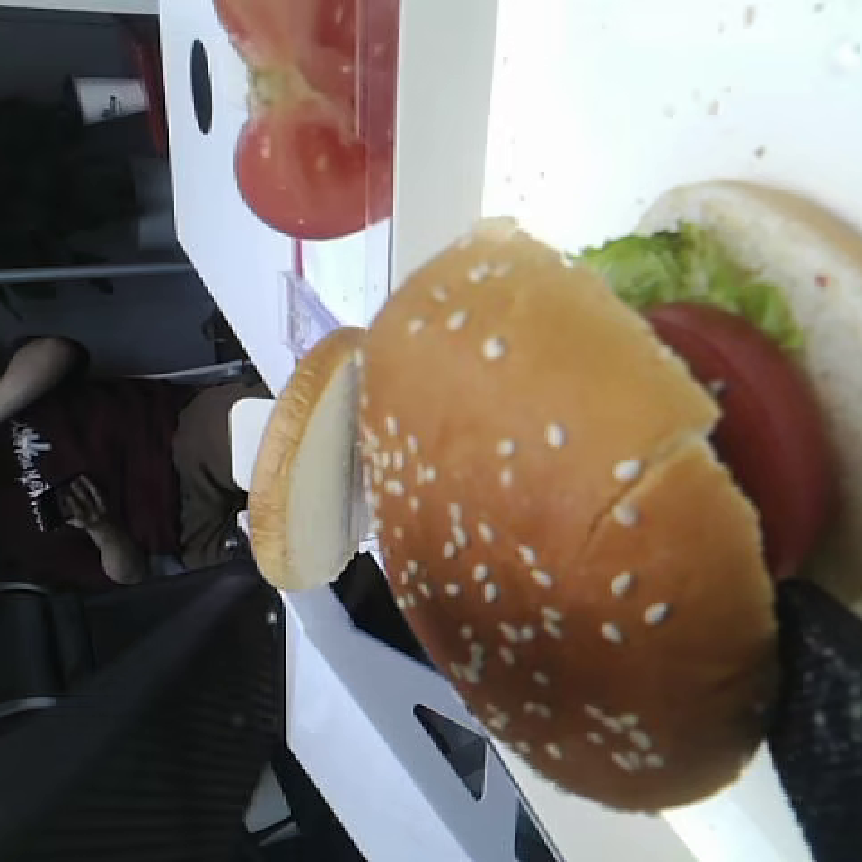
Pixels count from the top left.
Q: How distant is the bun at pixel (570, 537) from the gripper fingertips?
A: 2.5 centimeters.
